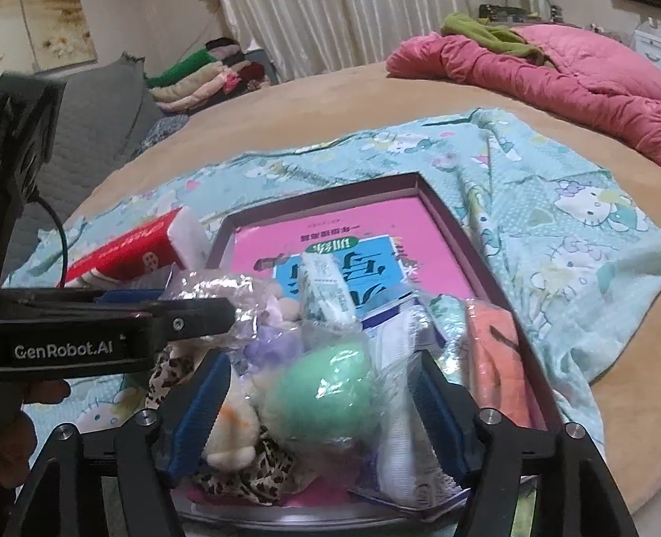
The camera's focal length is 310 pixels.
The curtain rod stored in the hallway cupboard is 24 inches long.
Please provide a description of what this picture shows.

A black gripper labelled GenRobot.AI is positioned over a dark-rimmed tray of assorted wrapped items and soft toys, which rests on a blue patterned cloth on a bed, with a pink quilt and a pile of folded textiles in the background.

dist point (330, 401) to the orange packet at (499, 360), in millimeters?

around 87 mm

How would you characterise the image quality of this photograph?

The image is somewhat soft and lacks fine detail, although the main objects remain recognisable.

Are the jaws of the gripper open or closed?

The jaws of the gripper are open.

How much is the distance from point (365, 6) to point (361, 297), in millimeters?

around 2921 mm

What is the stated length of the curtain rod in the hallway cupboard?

The curtain rod is stated to be 24 inches long.

